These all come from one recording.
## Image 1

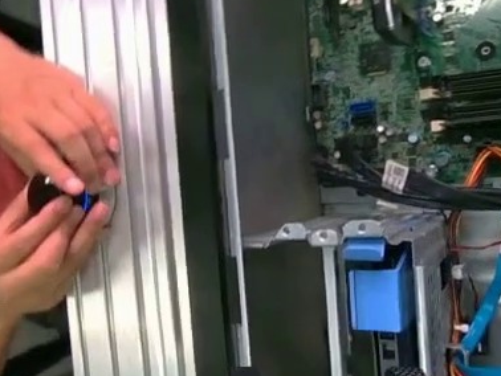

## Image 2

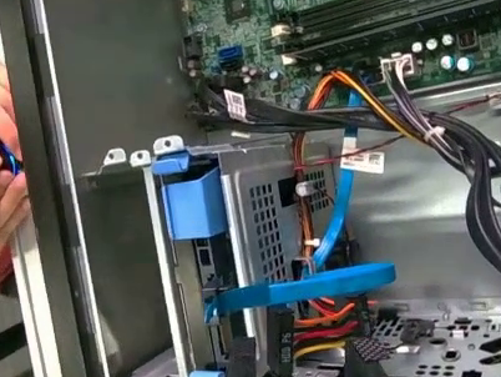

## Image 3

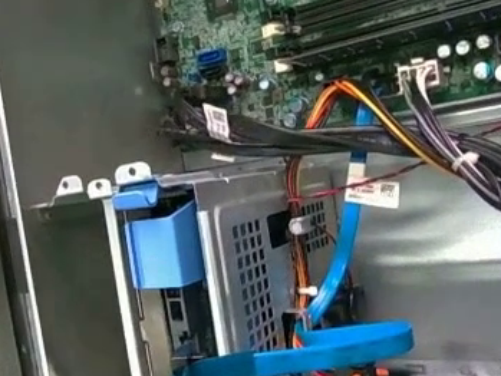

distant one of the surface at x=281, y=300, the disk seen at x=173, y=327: The surface at x=281, y=300
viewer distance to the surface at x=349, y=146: 0.263 metres
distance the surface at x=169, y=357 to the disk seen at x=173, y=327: 0.012 metres
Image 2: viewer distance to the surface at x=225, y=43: 0.368 metres
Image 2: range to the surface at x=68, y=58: 0.259 metres
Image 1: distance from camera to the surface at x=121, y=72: 0.497 metres
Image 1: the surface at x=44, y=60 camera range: 0.518 metres
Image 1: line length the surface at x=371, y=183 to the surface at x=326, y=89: 0.101 metres
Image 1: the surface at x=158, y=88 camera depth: 0.475 metres
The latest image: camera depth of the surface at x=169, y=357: 0.218 metres
